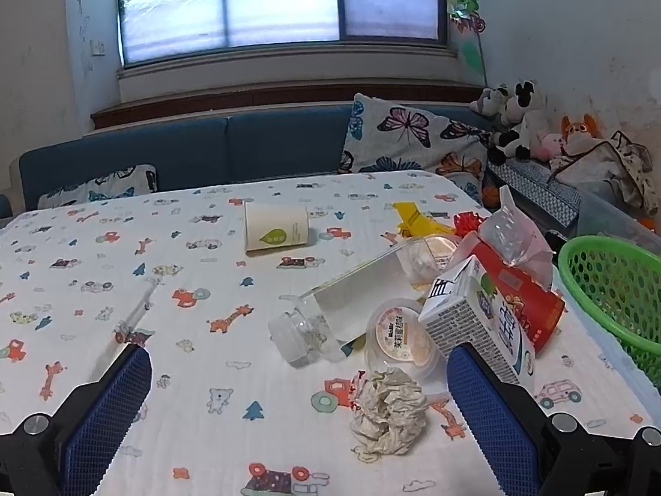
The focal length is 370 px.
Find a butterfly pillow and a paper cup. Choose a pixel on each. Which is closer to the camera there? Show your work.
Butterfly pillow: at (388, 137), depth: about 131.9 cm
Paper cup: at (271, 226), depth: about 46.6 cm
Comparison: 46.6 < 131.9
Answer: paper cup
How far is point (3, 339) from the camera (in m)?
0.335
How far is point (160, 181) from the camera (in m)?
1.454
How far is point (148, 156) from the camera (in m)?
1.426
